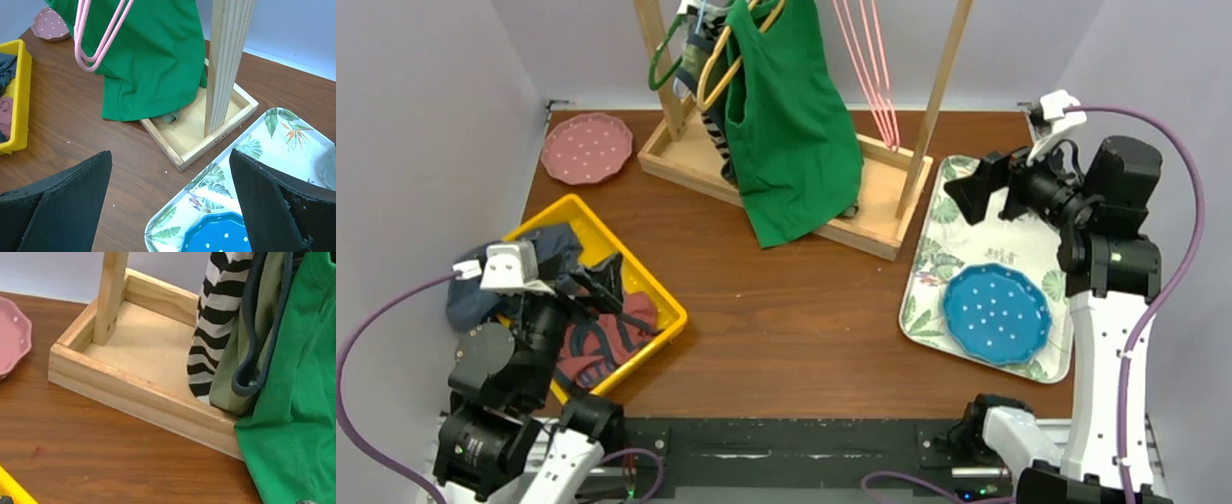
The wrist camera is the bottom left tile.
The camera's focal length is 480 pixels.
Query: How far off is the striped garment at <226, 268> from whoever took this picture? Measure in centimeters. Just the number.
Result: 47.5
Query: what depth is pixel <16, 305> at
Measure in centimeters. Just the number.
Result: 70.9
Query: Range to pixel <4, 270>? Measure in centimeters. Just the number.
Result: 74.8
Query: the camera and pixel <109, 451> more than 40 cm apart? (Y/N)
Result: Y.
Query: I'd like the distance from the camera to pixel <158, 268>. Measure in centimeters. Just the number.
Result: 77.4
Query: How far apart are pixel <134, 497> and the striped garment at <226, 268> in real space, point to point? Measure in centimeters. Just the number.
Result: 25.5
